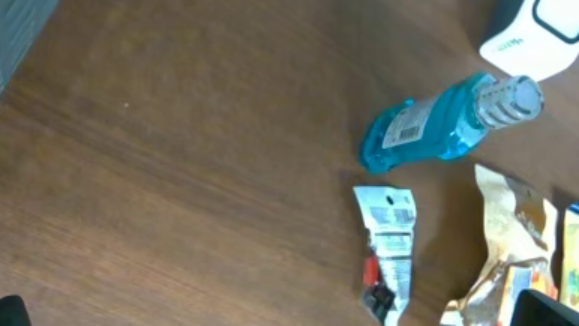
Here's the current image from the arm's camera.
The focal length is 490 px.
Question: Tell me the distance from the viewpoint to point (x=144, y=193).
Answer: ~38.9 cm

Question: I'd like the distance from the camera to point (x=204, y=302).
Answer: ~39.8 cm

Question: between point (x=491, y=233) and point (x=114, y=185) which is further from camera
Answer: point (x=491, y=233)

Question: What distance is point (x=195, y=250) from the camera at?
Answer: ~40.0 cm

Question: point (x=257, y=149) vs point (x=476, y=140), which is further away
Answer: point (x=257, y=149)

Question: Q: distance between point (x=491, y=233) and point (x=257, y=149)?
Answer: ~23.9 cm

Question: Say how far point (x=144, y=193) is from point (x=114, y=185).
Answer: ~2.4 cm

